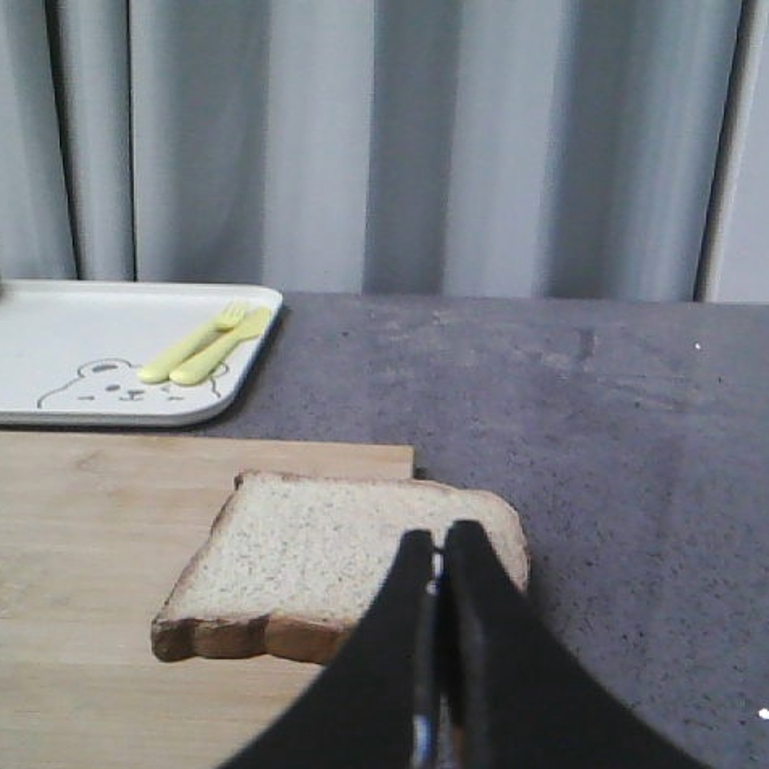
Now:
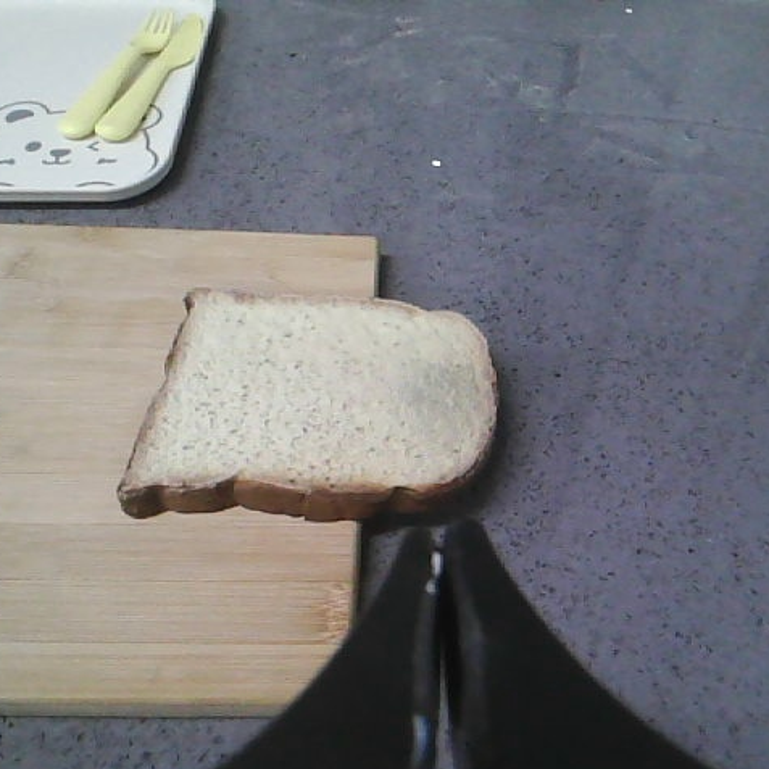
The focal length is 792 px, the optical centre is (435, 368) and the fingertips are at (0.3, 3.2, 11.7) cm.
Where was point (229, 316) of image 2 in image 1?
[275, 491]
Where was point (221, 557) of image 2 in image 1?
[245, 698]
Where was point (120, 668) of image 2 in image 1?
out of view
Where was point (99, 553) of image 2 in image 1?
[122, 692]
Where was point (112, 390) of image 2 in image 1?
[155, 557]
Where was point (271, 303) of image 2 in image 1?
[315, 482]
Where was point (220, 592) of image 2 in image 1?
[241, 730]
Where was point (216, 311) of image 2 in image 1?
[263, 487]
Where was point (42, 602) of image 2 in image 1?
[56, 733]
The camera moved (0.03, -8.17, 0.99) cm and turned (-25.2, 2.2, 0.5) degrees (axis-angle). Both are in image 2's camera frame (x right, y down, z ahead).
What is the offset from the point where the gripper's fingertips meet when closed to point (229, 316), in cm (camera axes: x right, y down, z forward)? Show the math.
In image 1: (275, 491)
Lens distortion: small
With the camera's turn undone = (275, 491) rotated by (25.2, -2.2, -0.5) degrees = (237, 136)
Parallax in y = 136 - 316 = -180 px
Pixels from centre = 136 - 368 = -232 px
Depth = (focal length · move down - pixels from centre · move ahead) / parallax = (792 · (-8.17) - (-232) · 0.99) / (-180) = (-6470.64 - (-229.68)) / (-180) = -6240.96 / (-180) = 34.7 cm
Right of the camera = (x - centre x) · depth / focal length = (229 - 435) · 34.7 / 792 = -9.0 cm
Down from the camera = (y - centre y) · depth / focal length = (316 - 368) · 34.7 / 792 = -2.3 cm
From the fingertips = (right, down, depth) - fingertips = (-9.0, -2.3, 34.7) - (0.3, 3.2, 11.7) = (-9.3, -5.5, 23.0) cm
Is that point where the fingertips would close? no
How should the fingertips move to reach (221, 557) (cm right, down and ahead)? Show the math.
In image 1: (245, 698)
Lens distortion: small
With the camera's turn undone = (245, 698) rotated by (25.2, -2.2, -0.5) degrees = (229, 335)
Parallax in y = 335 - 557 = -222 px
Pixels from centre = 335 - 368 = -33 px
Depth = (focal length · move down - pixels from centre · move ahead) / parallax = (792 · (-8.17) - (-33) · 0.99) / (-222) = (-6470.64 - (-32.67)) / (-222) = -6437.97 / (-222) = 29.0 cm
Right of the camera = (x - centre x) · depth / focal length = (221 - 435) · 29.0 / 792 = -7.8 cm
Down from the camera = (y - centre y) · depth / focal length = (557 - 368) · 29.0 / 792 = 6.9 cm
From the fingertips = (right, down, depth) - fingertips = (-7.8, 6.9, 29.0) - (0.3, 3.2, 11.7) = (-8.1, 3.7, 17.3) cm
Is that point where the fingertips would close? no
